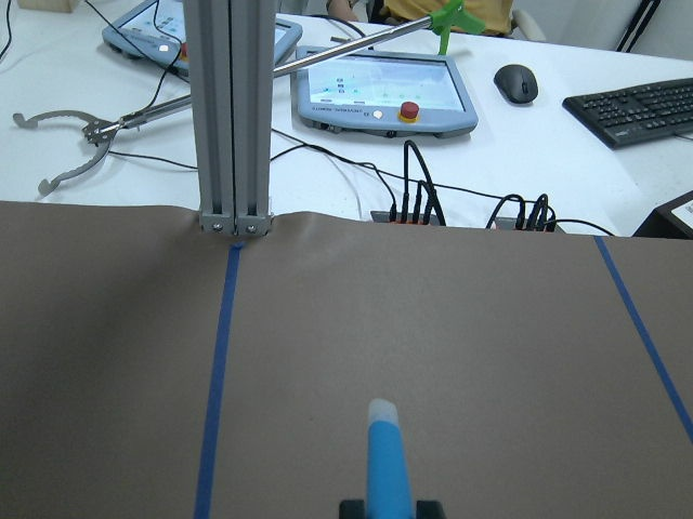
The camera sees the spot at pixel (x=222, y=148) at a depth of 423 mm.
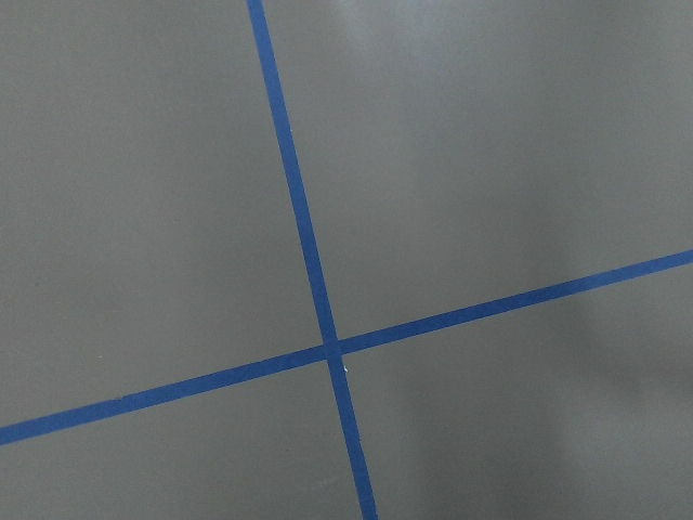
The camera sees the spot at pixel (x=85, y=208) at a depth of 312 mm.
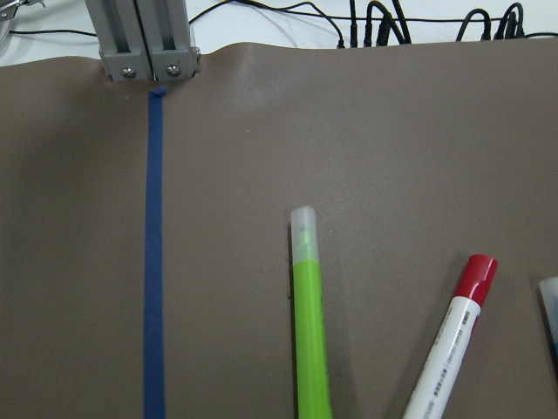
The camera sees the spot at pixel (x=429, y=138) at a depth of 294 mm.
